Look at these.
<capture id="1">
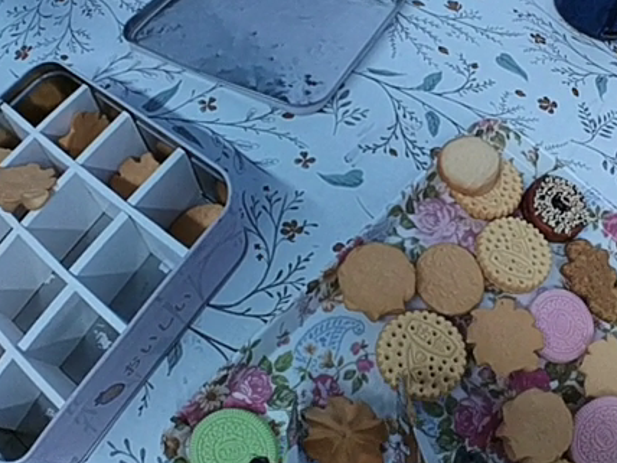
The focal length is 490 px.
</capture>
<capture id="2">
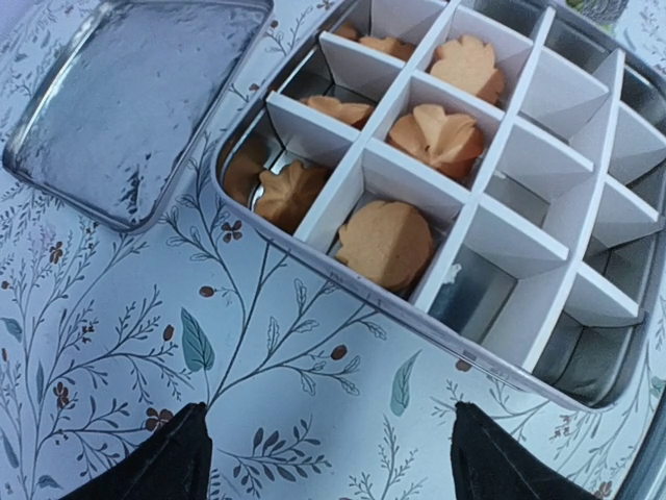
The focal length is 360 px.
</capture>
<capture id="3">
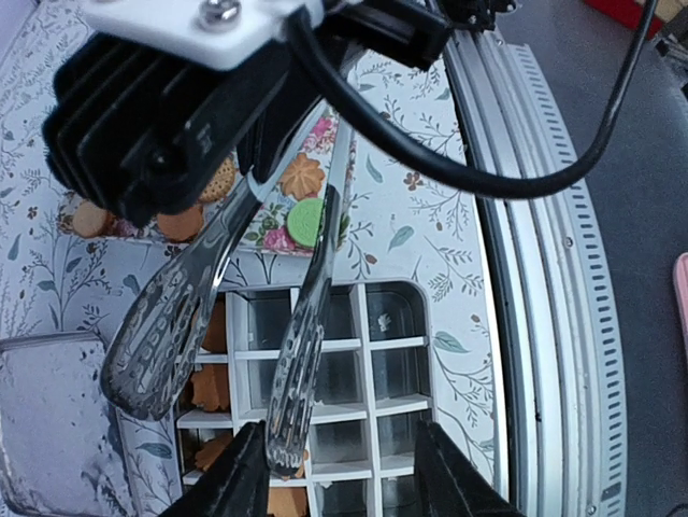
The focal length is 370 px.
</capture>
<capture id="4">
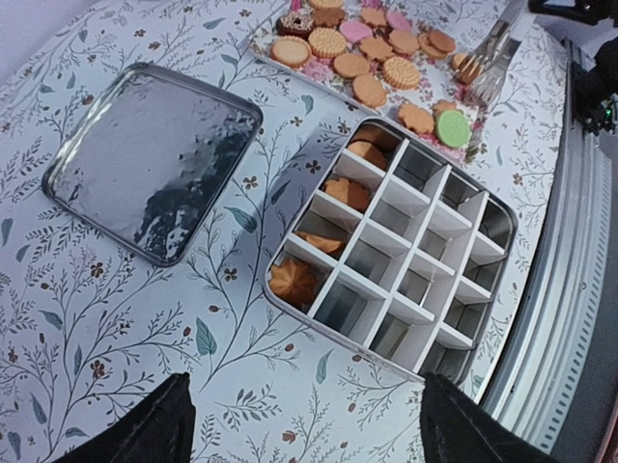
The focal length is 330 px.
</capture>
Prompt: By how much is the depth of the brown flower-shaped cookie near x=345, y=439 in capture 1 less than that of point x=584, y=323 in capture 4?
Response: 8.1 cm

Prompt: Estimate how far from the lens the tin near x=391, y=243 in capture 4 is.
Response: 26.3 cm

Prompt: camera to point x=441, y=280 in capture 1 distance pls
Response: 26.3 cm

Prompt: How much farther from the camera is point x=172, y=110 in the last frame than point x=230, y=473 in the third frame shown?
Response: 24.4 cm

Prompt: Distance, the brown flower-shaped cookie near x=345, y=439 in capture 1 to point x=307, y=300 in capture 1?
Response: 7.4 cm

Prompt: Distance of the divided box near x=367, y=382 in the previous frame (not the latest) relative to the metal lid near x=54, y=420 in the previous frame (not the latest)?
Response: 29.7 cm

